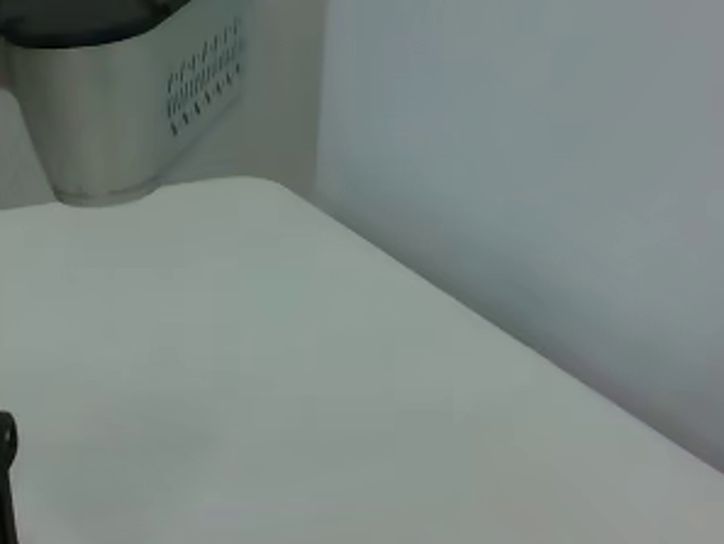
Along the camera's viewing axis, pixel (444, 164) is 80 cm out.
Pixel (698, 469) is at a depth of 61 cm.
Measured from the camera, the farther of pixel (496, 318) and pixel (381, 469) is pixel (496, 318).
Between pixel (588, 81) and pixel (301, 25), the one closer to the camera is pixel (588, 81).
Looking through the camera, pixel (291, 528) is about 55 cm away.
